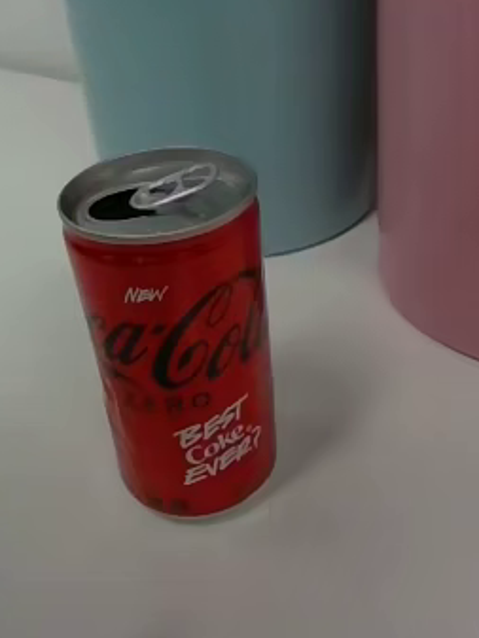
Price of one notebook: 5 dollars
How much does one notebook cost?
5 dollars
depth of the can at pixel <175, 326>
about 7.3 inches
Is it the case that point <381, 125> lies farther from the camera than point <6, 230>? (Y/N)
N
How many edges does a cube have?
A cube has 12 edges.
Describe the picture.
An opened red Coca-Cola Zero can stands on a white surface, with a blue-green rounded object and a pink one behind it.
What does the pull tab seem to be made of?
The pull tab seems to be made of metal.
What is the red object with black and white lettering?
A soda can
